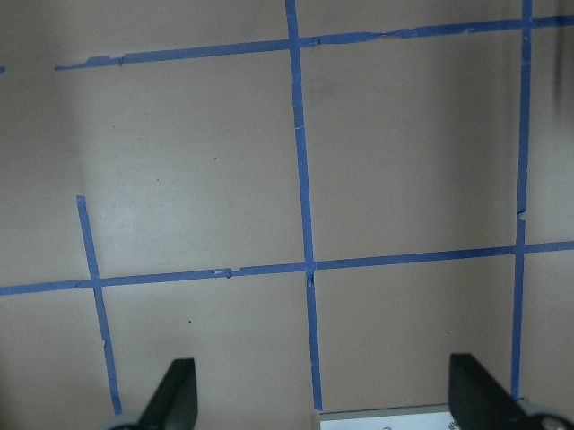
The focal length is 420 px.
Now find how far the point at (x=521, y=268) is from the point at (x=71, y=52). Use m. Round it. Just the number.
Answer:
0.54
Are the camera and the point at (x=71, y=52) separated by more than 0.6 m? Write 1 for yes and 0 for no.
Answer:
0
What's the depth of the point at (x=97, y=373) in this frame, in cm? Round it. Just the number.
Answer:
50
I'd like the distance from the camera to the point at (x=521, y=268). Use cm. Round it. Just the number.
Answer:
47
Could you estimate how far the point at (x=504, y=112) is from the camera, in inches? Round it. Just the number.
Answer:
17
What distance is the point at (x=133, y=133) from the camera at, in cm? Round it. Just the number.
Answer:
44
